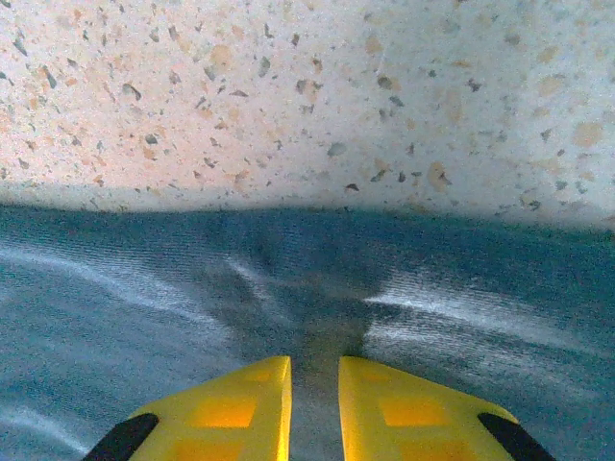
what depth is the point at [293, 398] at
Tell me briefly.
From where the picture was taken, the point at [293, 398] is about 0.103 m away.
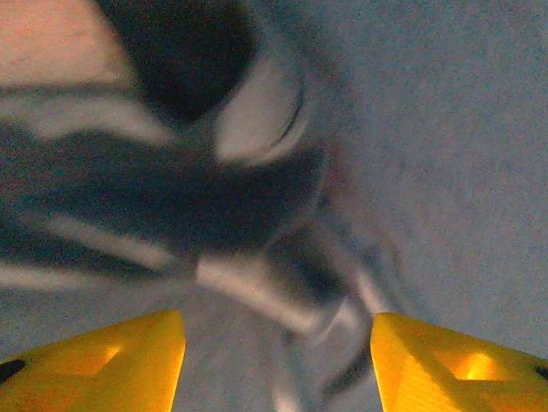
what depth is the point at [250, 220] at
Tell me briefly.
From where the picture was taken, the point at [250, 220] is about 0.112 m away.
